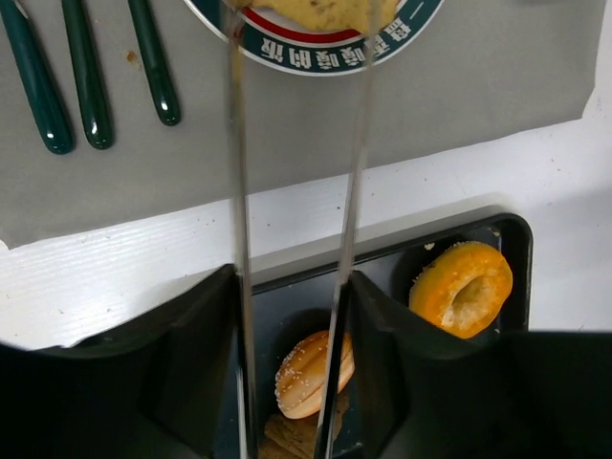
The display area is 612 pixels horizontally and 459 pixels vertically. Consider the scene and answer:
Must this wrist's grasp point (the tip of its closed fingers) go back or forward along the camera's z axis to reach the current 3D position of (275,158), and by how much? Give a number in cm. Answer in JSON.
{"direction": "forward", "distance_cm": 11.2}

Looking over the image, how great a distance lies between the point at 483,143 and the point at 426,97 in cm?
7.7

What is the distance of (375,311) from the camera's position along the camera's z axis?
0.098 m

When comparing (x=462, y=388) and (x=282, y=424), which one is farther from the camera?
(x=282, y=424)

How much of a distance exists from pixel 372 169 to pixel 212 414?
0.743 ft

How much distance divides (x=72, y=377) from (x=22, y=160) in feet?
0.732

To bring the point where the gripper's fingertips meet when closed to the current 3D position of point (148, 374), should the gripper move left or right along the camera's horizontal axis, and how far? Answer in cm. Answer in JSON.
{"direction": "left", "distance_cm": 2.3}

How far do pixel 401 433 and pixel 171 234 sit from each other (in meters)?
0.230

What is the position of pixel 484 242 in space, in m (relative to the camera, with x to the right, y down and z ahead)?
(0.167, 0.009, 0.351)

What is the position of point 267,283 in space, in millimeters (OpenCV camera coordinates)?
(-29, 38, 282)

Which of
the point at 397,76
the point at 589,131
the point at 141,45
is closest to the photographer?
the point at 141,45

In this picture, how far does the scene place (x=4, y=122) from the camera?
8.18 inches

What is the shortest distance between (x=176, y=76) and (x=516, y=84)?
26.0 centimetres

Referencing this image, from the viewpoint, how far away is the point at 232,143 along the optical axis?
9.84 inches

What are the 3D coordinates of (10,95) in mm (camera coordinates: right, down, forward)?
(-163, -76, 205)

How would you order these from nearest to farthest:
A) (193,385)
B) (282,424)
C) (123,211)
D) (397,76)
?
(193,385), (123,211), (397,76), (282,424)

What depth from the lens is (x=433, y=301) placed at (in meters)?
0.306

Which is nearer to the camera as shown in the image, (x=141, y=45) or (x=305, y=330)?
(x=141, y=45)

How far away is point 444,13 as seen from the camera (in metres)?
0.265

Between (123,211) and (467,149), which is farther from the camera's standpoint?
(467,149)

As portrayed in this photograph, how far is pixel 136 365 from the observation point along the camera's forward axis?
0.211 feet

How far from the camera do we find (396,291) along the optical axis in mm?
336

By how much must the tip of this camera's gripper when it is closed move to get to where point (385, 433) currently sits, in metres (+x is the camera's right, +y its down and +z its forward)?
(0.022, 0.024, -0.074)

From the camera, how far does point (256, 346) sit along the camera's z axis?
314 millimetres

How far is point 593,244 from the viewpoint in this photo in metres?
0.399

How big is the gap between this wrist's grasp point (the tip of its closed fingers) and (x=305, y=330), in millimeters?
186

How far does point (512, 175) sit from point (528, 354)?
35.4cm
